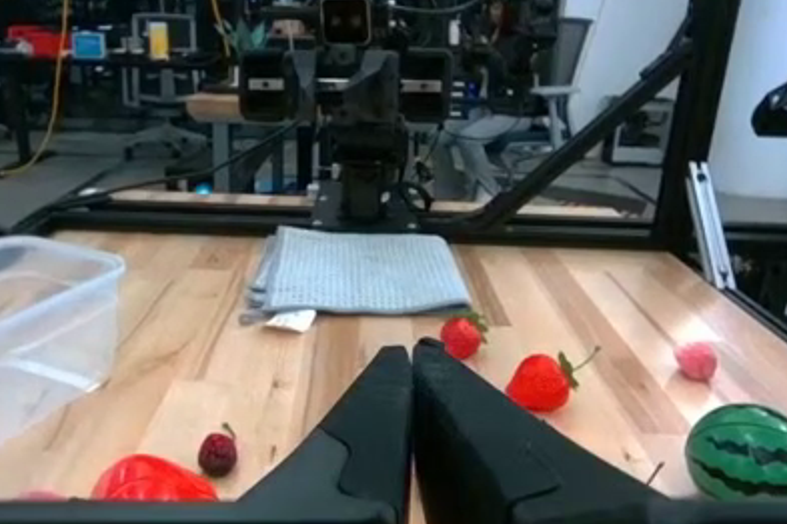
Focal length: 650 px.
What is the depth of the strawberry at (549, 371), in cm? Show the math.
True size ≈ 3.6 cm
Endpoints: (527, 358), (575, 387)
Apparent size = √((575 − 527)² + (387 − 358)²) = 56 px
Depth = focal length × true size ÷ apparent size = 650 × 3.6 ÷ 56 = 41.8 cm
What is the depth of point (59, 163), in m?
4.626
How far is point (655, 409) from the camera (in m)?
0.460
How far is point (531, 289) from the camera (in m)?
0.664
